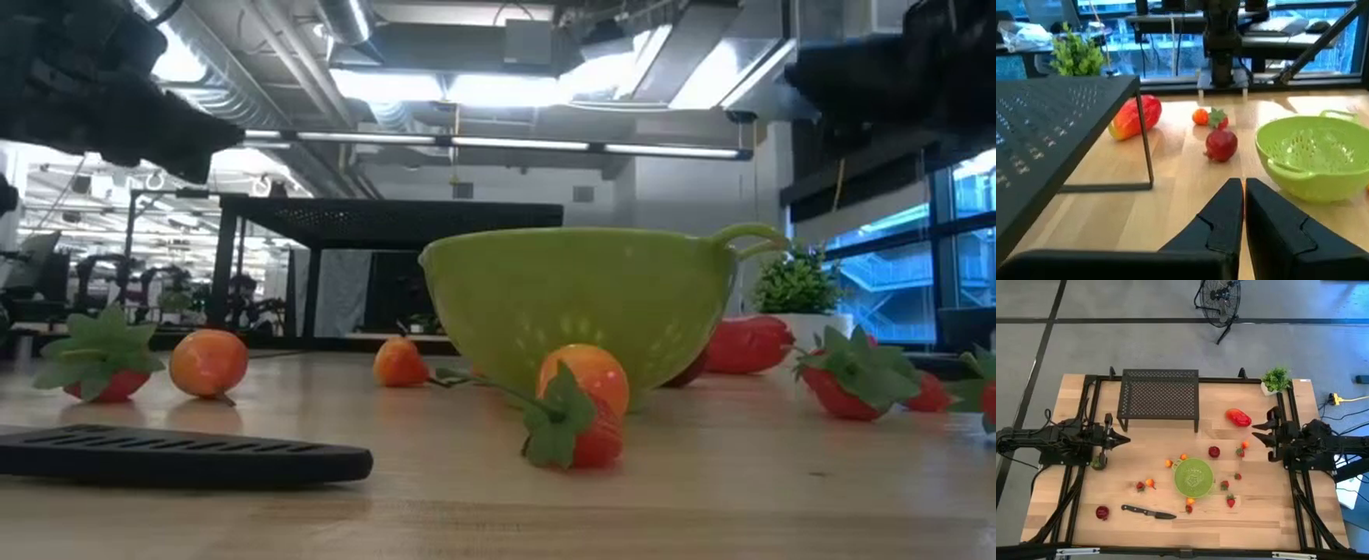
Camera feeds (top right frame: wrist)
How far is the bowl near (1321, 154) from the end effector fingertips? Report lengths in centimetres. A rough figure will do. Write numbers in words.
Thirty-one centimetres.
